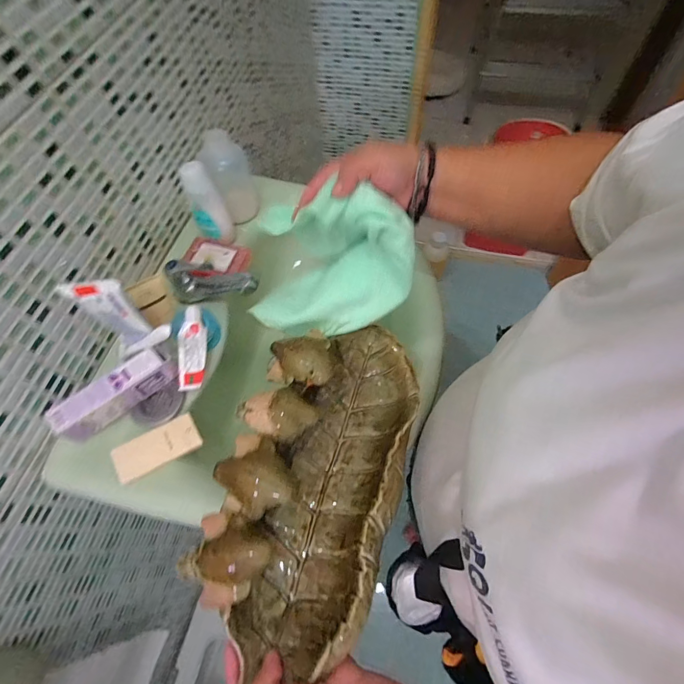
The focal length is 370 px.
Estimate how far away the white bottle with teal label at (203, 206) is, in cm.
48.6
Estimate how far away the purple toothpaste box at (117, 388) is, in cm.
39.8
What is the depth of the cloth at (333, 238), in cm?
36.8
